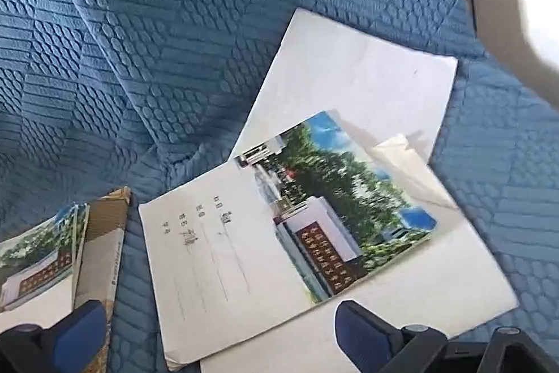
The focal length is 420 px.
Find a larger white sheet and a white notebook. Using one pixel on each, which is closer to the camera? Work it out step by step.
Larger white sheet: pixel (361, 77), depth ≈ 36.0 cm
White notebook: pixel (214, 269), depth ≈ 30.1 cm
Compare the depths: 30.1 < 36.0
Closer to the camera: white notebook
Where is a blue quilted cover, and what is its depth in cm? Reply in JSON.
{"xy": [79, 43], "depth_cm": 35.2}
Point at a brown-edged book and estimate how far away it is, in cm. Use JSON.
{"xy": [100, 264], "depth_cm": 34.4}
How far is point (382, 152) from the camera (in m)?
0.305
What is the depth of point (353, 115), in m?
0.346
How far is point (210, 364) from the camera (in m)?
0.251
